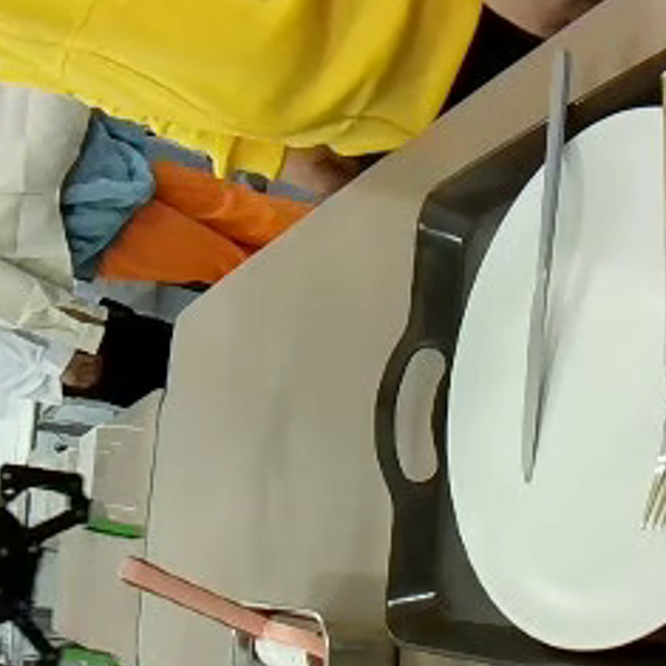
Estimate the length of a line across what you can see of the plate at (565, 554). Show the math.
Physical span ≈ 22.6 cm
Edge pixels: (580, 647), (659, 172)
Span in pixels = √((659 − 580)² + (647 − 172)²) = 482 px
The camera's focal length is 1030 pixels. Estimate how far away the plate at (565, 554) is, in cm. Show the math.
Distance from the camera = focal length × physical span / span in pixels = 1030 × 22.6 / 482 = 48.3 cm
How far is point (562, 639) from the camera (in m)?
0.473
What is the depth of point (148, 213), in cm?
214.3
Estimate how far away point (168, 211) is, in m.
2.164
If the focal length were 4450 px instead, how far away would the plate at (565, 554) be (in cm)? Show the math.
Distance from the camera = focal length × physical span / span in pixels = 4450 × 22.6 / 482 = 208.7 cm
